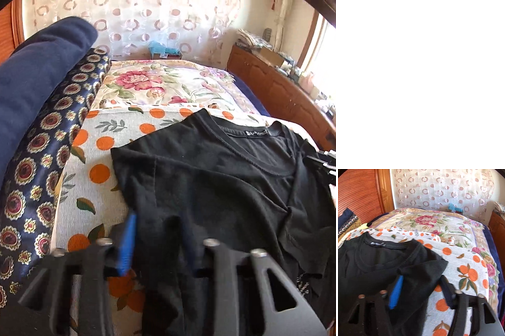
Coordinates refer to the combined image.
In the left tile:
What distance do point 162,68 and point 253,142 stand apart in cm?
93.7

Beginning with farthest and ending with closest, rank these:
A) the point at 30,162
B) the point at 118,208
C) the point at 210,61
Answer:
the point at 210,61 > the point at 118,208 > the point at 30,162

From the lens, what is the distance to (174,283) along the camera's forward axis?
0.283 feet

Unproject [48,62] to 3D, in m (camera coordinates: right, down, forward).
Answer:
(-0.088, -0.082, 0.073)

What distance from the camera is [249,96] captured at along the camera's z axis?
942mm

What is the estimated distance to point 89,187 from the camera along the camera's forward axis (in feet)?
0.419

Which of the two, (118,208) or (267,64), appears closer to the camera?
(118,208)

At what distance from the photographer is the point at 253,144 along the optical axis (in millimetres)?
198

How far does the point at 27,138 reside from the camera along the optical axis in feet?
0.224

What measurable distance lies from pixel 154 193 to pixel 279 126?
0.277 metres

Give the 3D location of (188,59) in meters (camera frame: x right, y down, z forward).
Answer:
(0.268, -1.292, 1.561)

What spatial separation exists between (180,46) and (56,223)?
1.967 meters

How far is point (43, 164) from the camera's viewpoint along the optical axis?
0.070 meters

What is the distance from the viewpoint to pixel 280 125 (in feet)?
0.806

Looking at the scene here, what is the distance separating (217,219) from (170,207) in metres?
0.043

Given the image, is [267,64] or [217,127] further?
[267,64]

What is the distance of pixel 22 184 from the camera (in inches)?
2.24
